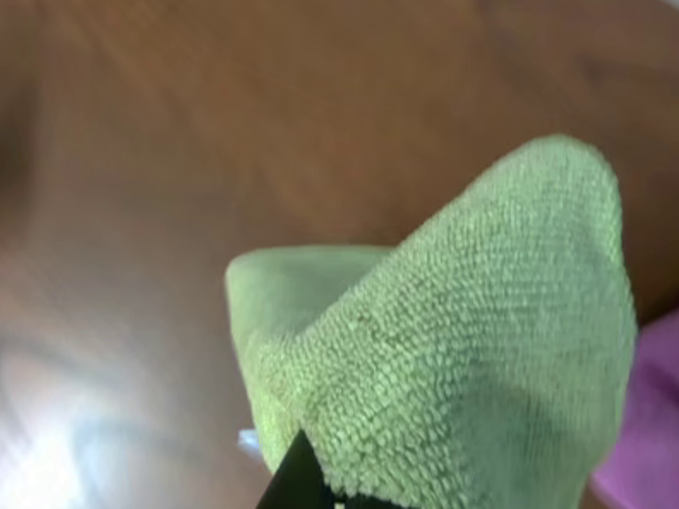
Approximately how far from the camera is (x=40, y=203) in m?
0.427

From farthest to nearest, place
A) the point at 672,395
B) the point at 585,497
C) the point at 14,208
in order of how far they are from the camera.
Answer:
1. the point at 14,208
2. the point at 585,497
3. the point at 672,395

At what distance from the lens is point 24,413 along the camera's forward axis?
1.283 feet

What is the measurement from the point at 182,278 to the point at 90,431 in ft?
0.408

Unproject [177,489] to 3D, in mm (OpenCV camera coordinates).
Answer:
(-111, 161, 379)

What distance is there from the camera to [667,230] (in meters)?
0.423

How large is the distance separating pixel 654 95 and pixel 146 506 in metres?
0.496

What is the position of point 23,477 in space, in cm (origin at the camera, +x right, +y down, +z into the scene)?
(-21.9, 15.5, 38.1)

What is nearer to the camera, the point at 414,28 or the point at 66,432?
the point at 66,432

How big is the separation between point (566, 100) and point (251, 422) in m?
0.350

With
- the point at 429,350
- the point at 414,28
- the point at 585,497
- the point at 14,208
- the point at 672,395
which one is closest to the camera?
the point at 429,350

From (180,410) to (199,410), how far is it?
1.3cm

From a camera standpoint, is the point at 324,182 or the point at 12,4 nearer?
the point at 324,182

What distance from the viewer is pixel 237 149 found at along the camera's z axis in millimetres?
438

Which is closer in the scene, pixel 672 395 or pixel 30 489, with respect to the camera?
pixel 672 395

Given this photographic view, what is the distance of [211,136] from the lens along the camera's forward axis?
0.440 metres

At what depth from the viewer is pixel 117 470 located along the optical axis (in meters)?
0.382

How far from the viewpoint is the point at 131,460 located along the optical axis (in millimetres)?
384

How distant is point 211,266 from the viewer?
41.6cm

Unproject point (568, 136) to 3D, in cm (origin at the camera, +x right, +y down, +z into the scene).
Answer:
(18.1, -9.4, 44.1)

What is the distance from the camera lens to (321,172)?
0.433m

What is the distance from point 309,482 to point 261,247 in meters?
0.357
